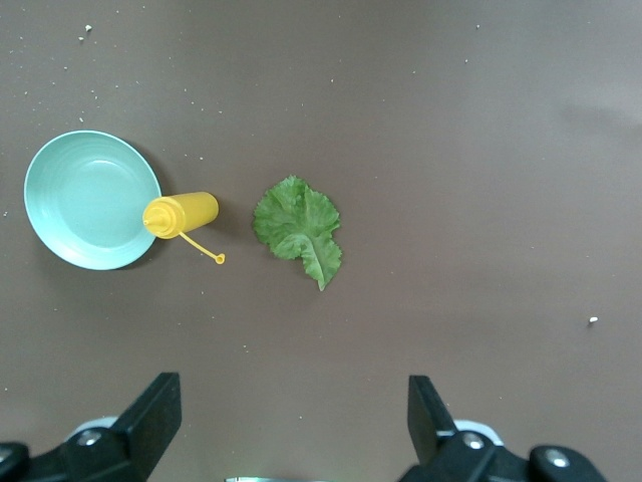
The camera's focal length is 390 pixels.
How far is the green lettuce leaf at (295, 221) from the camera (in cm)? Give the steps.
Actual size: about 14.3 cm
Edges: (263, 197), (340, 256)
Apparent size = sqrt((340 - 263)^2 + (256 - 197)^2) = 97 px
Depth = focal length * actual size / apparent size = 390 * 14.3 / 97 = 57.5 cm
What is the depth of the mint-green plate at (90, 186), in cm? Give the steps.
Actual size: about 19.5 cm
Edges: (81, 266), (100, 133)
Apparent size = sqrt((100 - 81)^2 + (266 - 133)^2) = 134 px
Depth = focal length * actual size / apparent size = 390 * 19.5 / 134 = 56.8 cm
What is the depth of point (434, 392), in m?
0.133
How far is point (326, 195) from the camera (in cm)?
56.8
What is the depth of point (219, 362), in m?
0.619
